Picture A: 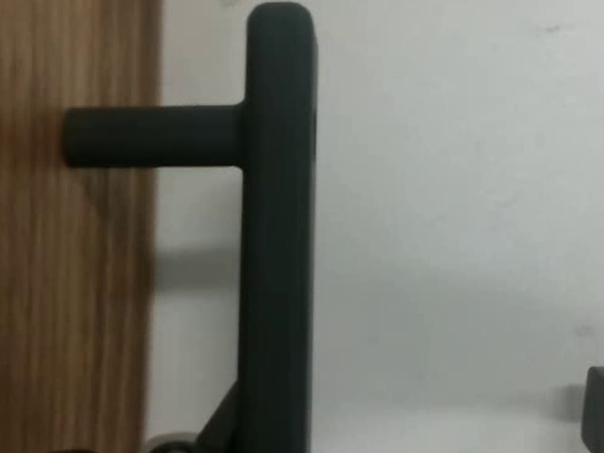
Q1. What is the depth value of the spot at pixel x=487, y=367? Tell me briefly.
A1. It's 0.217m away.

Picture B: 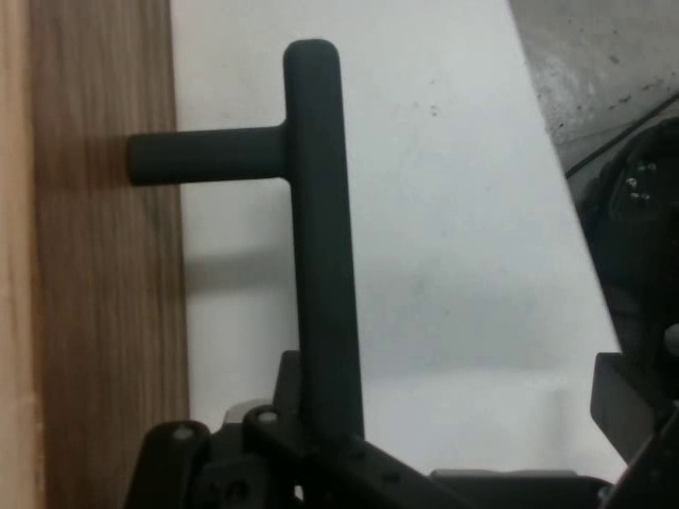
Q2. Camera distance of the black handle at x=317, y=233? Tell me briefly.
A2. Roughly 0.133m from the viewpoint.

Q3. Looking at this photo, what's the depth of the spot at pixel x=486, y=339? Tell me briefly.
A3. 0.230m or so.

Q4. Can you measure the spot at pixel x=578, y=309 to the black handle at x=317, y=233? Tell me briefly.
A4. Somewhere around 0.134m.

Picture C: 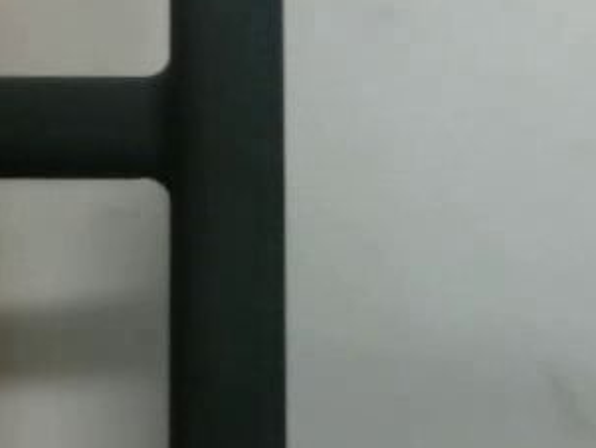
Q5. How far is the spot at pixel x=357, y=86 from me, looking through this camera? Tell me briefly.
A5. Its depth is about 0.218m.

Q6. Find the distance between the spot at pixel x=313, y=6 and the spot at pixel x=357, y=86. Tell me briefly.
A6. They're about 0.017m apart.

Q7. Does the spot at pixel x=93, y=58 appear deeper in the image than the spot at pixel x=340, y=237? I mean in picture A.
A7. No.

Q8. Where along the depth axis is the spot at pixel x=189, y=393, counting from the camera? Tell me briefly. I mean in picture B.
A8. It's about 0.226m away.

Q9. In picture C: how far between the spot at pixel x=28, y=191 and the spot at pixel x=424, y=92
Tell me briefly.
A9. They're about 0.074m apart.

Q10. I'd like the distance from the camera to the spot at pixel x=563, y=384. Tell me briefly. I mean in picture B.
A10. Depth: 0.228m.

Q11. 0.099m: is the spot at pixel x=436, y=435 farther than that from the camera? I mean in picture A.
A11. Yes.

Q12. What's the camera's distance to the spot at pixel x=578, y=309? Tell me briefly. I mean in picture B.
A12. 0.230m.

